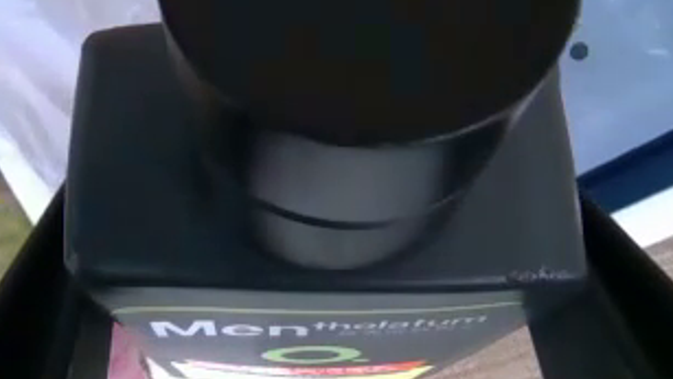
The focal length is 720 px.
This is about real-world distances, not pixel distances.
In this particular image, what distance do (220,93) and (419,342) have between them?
6.5 centimetres

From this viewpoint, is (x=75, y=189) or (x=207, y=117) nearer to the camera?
(x=207, y=117)

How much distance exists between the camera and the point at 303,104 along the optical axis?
5.8 cm

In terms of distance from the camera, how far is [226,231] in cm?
8.6

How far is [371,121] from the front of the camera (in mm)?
58

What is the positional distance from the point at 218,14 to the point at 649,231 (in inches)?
6.51

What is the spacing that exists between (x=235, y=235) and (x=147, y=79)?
0.03 m

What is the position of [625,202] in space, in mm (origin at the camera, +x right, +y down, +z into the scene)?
(73, 4, 192)

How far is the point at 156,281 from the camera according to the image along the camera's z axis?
84 mm

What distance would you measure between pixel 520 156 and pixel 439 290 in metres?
0.02

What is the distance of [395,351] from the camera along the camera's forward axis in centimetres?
11.5

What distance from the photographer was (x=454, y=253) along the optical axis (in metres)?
0.09

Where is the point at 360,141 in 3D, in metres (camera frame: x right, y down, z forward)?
(0.002, -0.004, 0.058)

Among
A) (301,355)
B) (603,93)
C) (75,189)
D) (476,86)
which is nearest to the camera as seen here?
(476,86)

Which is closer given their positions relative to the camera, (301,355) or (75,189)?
(75,189)

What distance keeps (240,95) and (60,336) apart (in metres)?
0.05

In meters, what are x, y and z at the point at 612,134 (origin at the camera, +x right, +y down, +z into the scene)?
(0.069, -0.014, 0.190)

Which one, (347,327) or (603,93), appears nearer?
(347,327)

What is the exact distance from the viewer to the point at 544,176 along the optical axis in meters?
0.09

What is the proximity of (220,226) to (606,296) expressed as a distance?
0.05m

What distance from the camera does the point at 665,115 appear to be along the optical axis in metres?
0.18

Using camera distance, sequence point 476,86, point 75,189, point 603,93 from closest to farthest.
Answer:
point 476,86 → point 75,189 → point 603,93

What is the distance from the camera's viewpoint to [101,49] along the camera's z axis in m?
0.09
